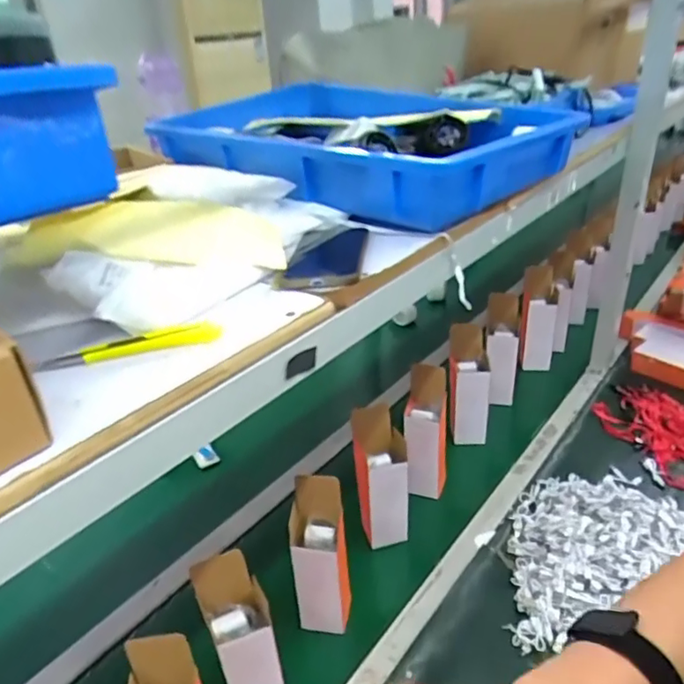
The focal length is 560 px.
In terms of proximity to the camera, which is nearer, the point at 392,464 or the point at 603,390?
the point at 392,464

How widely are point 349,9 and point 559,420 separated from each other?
4.954 feet

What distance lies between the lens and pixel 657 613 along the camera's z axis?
368mm

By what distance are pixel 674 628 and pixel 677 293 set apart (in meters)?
1.062

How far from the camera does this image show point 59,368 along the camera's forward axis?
0.427 m

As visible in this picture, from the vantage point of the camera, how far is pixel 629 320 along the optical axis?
131.5 centimetres

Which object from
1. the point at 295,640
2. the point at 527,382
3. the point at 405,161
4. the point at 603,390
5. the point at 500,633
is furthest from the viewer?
the point at 527,382

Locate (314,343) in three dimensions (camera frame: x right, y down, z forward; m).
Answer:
(-0.024, 0.001, 0.491)

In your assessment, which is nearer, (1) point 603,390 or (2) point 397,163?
(2) point 397,163

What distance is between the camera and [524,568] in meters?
0.852

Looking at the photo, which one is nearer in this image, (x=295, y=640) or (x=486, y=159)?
(x=486, y=159)

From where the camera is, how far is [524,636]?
76.9 cm

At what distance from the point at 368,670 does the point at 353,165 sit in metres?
0.644

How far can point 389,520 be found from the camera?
2.918ft

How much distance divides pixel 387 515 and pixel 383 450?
102mm

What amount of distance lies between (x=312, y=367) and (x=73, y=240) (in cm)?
24.7

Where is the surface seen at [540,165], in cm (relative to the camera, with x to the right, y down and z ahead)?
(24.8, -22.1, 70.2)

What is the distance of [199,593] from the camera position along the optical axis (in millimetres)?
642

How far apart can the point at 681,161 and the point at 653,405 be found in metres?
0.926

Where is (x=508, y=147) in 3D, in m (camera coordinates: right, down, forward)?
(0.180, -0.211, 0.610)

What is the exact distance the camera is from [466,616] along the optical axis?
2.629ft

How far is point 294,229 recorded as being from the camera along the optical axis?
0.687 m

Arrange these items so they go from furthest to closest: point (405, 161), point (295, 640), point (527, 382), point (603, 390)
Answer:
point (527, 382) → point (603, 390) → point (295, 640) → point (405, 161)
